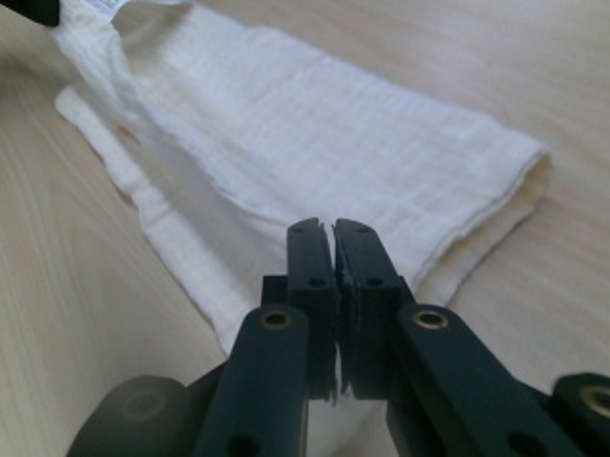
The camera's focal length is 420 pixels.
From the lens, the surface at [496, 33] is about 22.7 cm away.
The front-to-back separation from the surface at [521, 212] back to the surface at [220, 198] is 2.6 cm.
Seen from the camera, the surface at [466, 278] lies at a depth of 14.3 cm.
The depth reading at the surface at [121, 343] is 15.9 cm.
